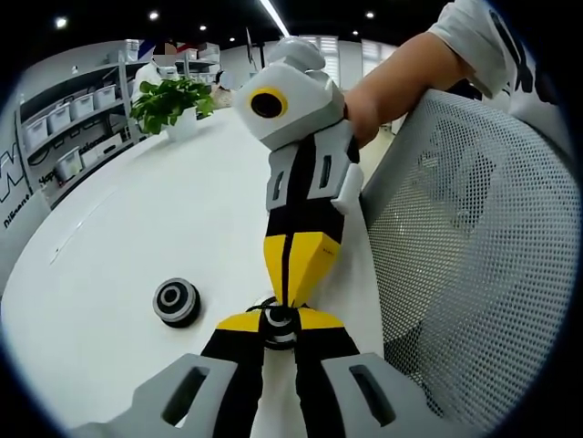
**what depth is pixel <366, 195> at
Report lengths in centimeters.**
26.4 cm

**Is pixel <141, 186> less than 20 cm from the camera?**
no

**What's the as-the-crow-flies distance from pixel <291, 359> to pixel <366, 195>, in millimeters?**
233 mm

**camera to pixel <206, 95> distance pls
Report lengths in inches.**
23.7 in

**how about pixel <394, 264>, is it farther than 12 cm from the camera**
yes

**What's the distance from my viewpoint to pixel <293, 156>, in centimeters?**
15.0 cm

